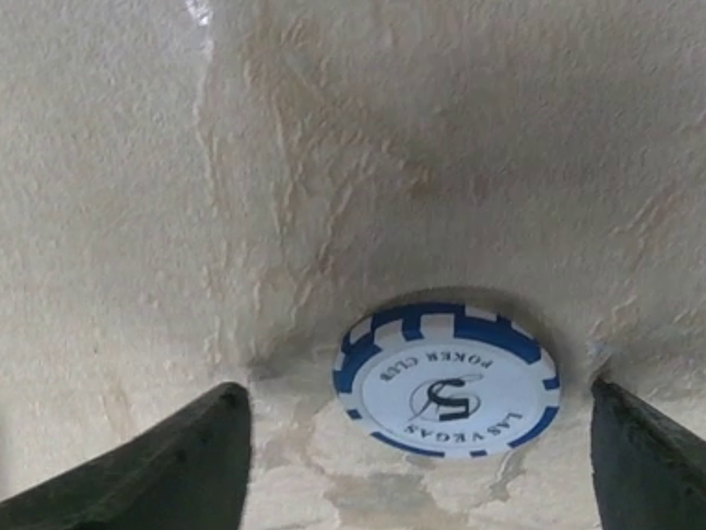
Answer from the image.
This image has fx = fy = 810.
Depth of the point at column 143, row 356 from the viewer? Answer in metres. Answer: 0.157m or so.
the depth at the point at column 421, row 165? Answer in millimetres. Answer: 116mm, roughly.
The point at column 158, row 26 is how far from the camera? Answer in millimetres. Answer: Somewhere near 105mm.
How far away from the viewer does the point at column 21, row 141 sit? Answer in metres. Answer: Estimated at 0.122m.
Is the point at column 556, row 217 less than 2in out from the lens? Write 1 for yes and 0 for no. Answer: 0
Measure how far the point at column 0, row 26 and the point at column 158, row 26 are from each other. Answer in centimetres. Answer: Around 2.1cm, point to point.
